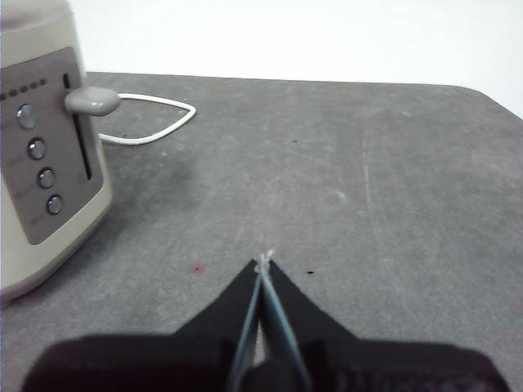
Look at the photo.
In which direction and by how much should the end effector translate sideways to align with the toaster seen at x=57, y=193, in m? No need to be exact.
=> 0.14 to the left
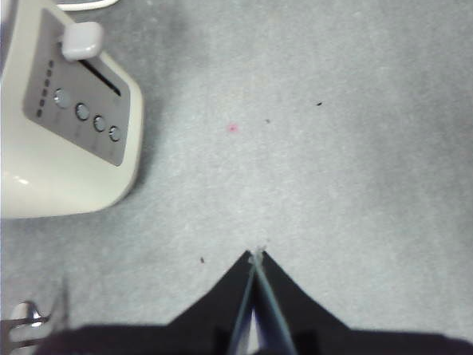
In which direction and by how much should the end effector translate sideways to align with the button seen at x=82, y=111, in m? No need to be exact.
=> 0.14 to the left
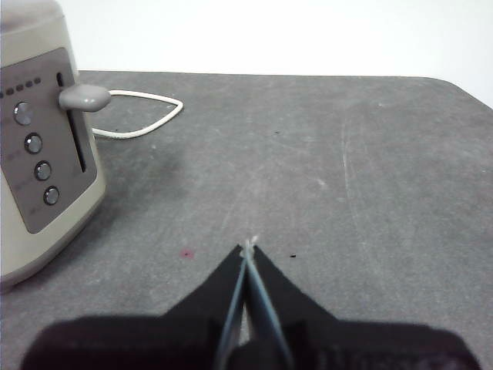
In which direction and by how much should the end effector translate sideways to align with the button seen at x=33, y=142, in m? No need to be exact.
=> 0.14 to the left
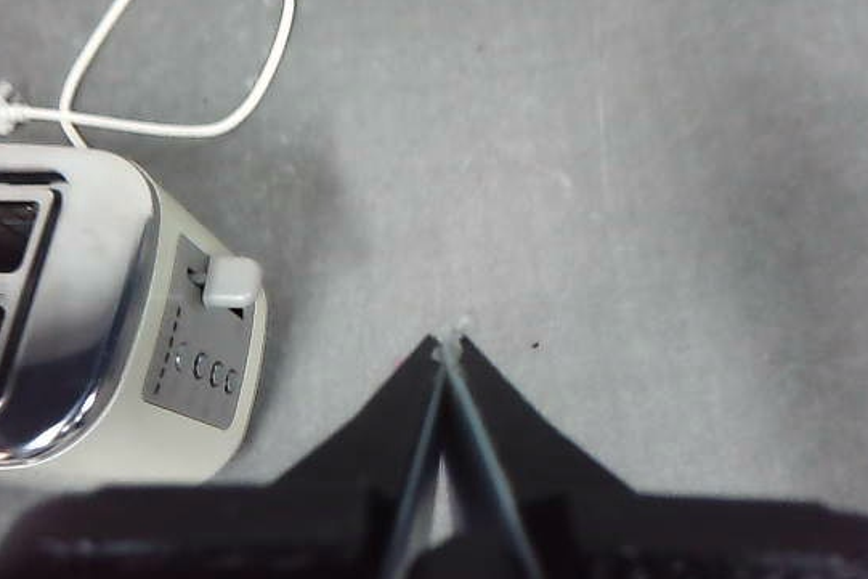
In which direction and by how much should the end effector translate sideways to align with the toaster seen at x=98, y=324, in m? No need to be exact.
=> 0.15 to the left
